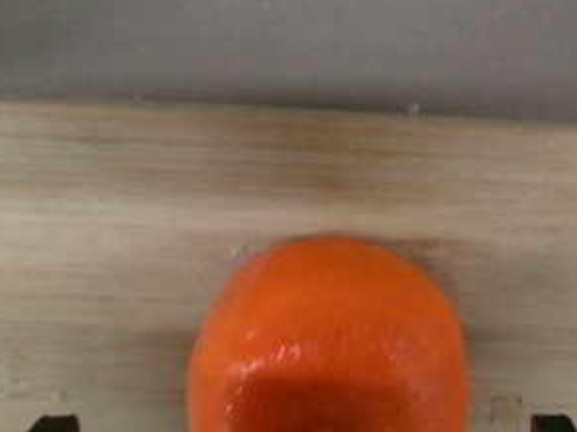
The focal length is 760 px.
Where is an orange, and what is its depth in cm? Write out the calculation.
Pixel: (332, 385)
Edge pixels: (187, 386), (470, 386)
Size in pixels = 470 - 187 = 283 px
Physical size ≈ 7.0 cm
Depth = focal length · physical size / size in pixels = 760 · 7.0 / 283 = 18.8 cm
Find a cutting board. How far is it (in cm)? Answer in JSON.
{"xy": [116, 234], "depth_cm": 22.3}
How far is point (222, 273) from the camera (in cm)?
22.6
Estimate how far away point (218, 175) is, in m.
0.221
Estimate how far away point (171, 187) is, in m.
0.221
